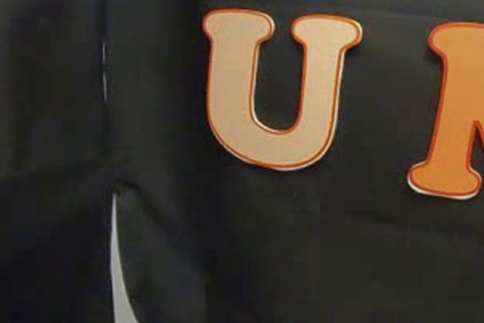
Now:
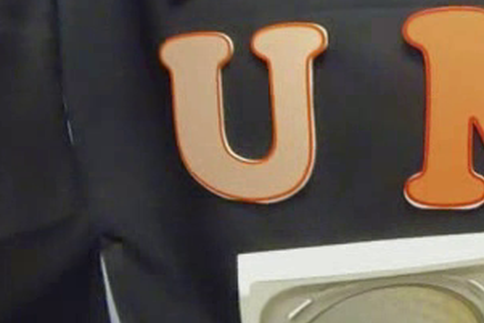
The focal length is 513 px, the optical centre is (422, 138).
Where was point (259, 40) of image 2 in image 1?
[299, 26]
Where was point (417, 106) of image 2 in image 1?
[430, 105]
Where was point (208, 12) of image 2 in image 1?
out of view
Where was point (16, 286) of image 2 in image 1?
[35, 221]
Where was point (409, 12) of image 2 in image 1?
[436, 22]
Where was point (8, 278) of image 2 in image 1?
[29, 213]
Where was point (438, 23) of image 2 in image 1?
[460, 36]
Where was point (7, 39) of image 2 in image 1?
out of view
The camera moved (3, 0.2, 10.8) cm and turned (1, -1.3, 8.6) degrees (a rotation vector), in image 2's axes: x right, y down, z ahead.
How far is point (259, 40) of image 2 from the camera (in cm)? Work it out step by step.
Match in image 1: (299, 26)
Lens distortion: too large to triangulate
Depth by eye ≈ 77.0 cm
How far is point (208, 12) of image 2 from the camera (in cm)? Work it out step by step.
Match in image 1: out of view, so can't triangulate
Depth by eye ≈ 79.6 cm
